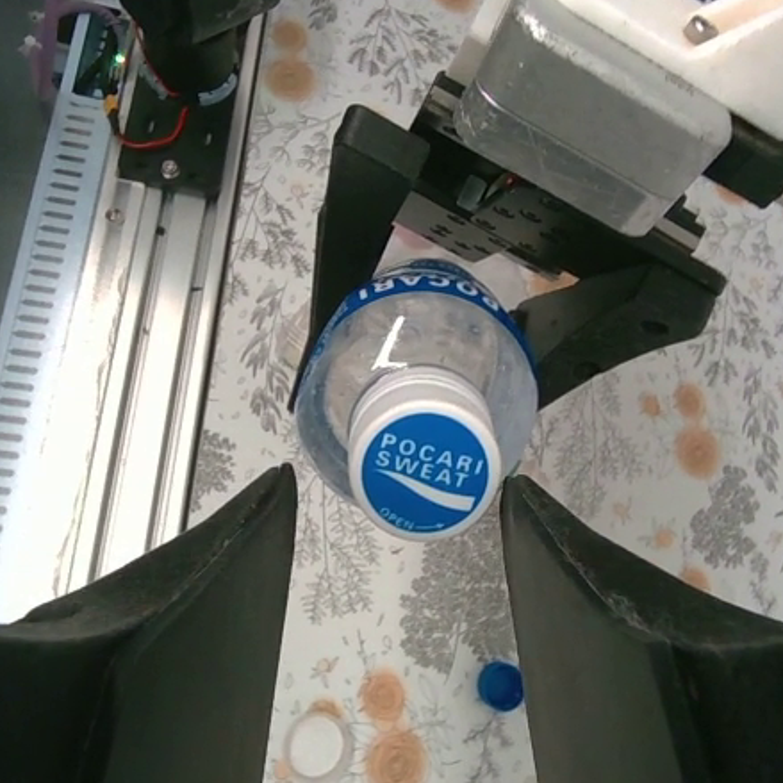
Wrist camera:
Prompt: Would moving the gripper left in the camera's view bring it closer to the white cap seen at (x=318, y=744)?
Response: yes

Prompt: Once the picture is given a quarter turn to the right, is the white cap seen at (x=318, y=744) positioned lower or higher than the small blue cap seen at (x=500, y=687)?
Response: higher

